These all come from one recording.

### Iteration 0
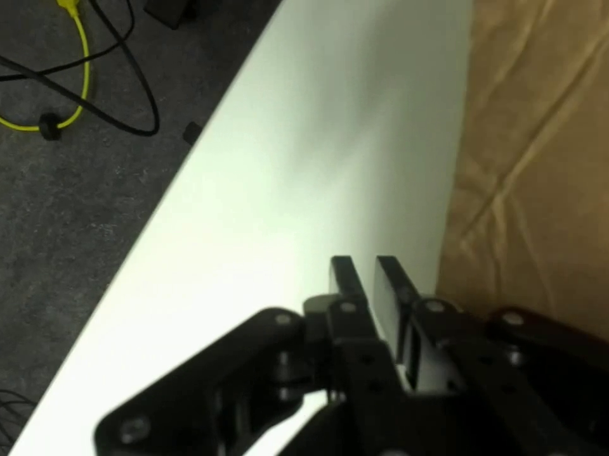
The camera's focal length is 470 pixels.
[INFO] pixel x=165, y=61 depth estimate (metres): 0.954

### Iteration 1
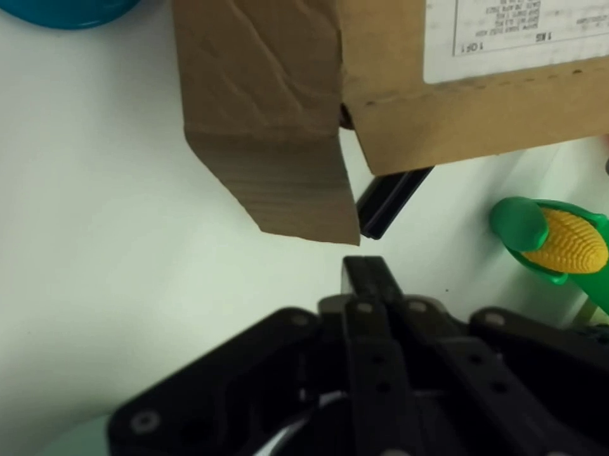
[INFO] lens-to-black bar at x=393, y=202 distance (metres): 0.302
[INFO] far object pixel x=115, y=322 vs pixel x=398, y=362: pixel x=115, y=322
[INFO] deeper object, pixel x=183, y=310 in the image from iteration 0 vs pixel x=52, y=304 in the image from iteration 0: pixel x=52, y=304 in the image from iteration 0
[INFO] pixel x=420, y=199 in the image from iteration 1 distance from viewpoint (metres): 0.327

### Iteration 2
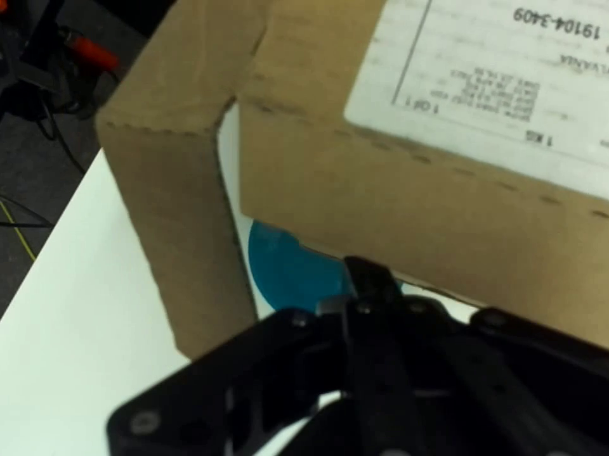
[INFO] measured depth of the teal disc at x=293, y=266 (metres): 0.297
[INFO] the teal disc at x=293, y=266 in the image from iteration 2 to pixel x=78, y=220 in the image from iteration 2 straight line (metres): 0.170
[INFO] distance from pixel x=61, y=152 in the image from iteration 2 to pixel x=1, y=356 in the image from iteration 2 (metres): 1.060
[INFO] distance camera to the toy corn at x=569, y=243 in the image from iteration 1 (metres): 0.289
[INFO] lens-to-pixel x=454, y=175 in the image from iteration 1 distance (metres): 0.327
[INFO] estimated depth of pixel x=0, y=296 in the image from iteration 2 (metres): 1.282
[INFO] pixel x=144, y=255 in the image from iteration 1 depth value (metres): 0.286
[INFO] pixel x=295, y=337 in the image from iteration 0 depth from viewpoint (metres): 0.117
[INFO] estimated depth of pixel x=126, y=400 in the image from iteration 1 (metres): 0.326
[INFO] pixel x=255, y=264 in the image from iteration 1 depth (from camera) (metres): 0.311
